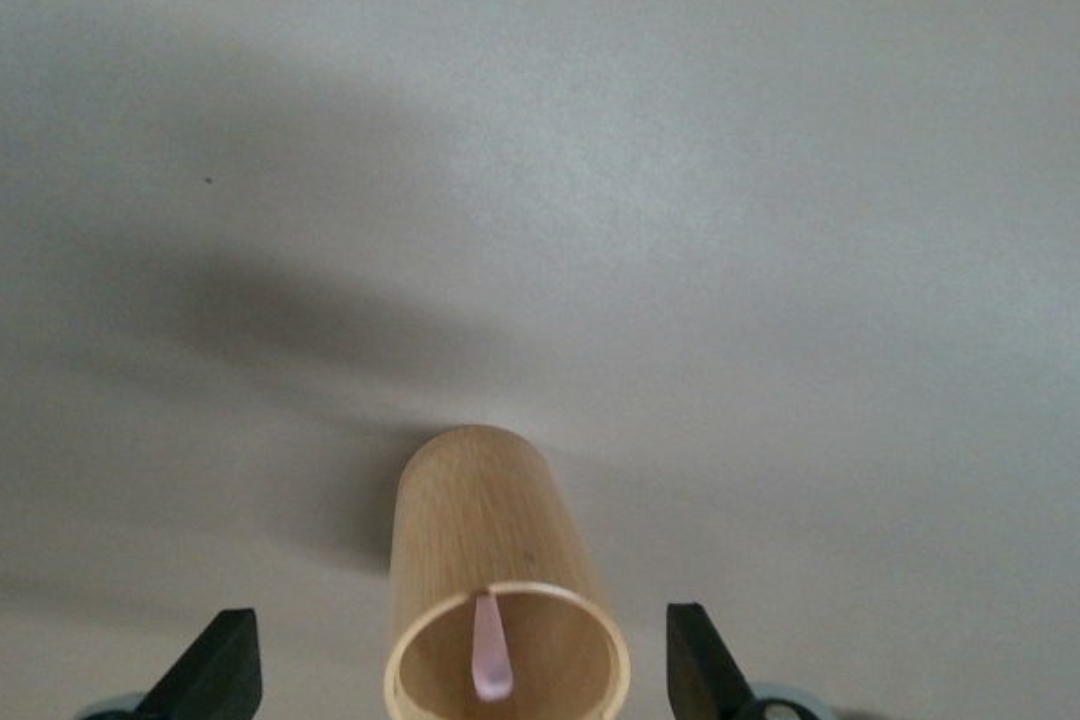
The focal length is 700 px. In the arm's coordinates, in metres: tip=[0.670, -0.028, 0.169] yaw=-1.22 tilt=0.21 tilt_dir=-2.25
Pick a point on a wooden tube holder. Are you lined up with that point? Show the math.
Wooden tube holder: pixel (484, 525)
Going straight down, the gripper lands at: (443, 390)
Offset right in the image ≈ 0.011 m
Offset up in the image ≈ -0.023 m
Image right, in the arm's axes = (cos(yaw), sin(yaw)) = (cos(-1.22), sin(-1.22)) = (0.344, -0.939)
Image up, in the arm's axes = (-sin(yaw), cos(yaw)) = (0.939, 0.344)
Move = offset right · image right + offset up · image up = 0.011 · (0.344, -0.939) + (-0.023) · (0.939, 0.344) = (-0.018, -0.018) m
New position = tip + move = (0.670, -0.028) + (-0.018, -0.018) = (0.652, -0.046) m
Distance to move = √((-0.018)² + (-0.018)²) = 0.025 m
Lined up (within 0.02 m)? 0.025 ≥ 0.02, so no
